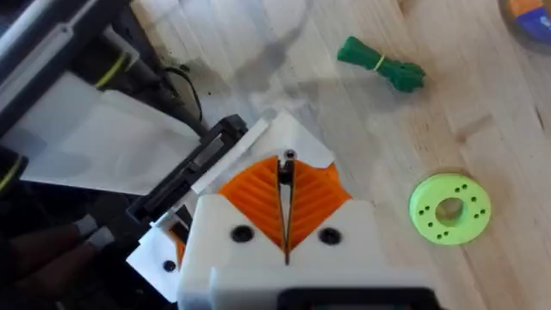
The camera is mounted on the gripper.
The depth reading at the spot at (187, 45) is 39.6 centimeters.
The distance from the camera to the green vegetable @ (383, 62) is 35.1 centimeters.
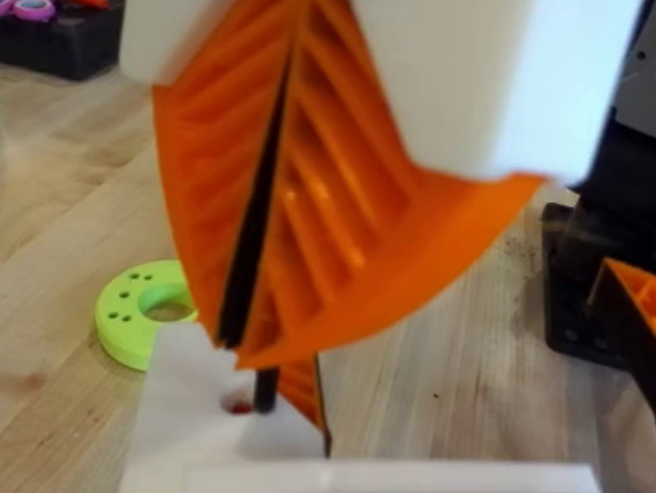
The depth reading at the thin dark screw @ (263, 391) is 10.3 centimeters.
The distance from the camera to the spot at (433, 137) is 6.6 centimeters.
